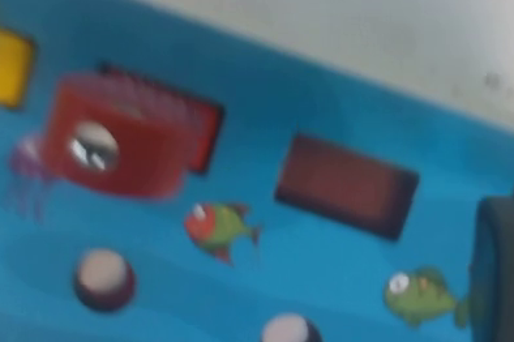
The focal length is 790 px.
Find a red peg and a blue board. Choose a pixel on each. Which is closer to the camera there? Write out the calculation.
Red peg: pixel (112, 137), depth ≈ 11.7 cm
Blue board: pixel (295, 268), depth ≈ 15.5 cm
Depths: 11.7 < 15.5
Closer: red peg
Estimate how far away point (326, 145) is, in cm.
15.2
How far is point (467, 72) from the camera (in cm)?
15.2
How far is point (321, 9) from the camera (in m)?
0.15
